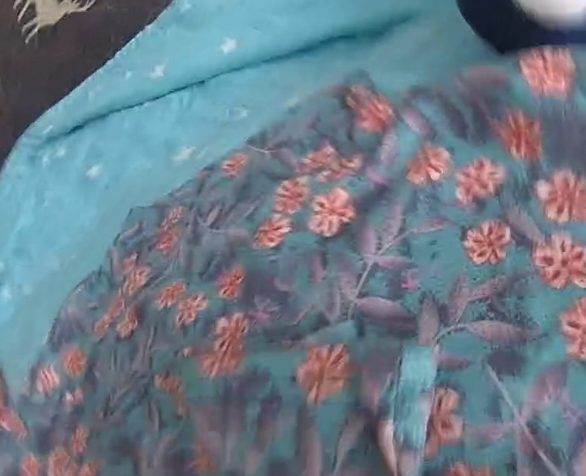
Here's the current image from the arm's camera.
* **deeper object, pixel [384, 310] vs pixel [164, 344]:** pixel [164, 344]
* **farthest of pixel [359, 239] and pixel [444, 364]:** pixel [359, 239]
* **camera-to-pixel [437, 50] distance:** 239 mm
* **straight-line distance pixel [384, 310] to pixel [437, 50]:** 163 mm
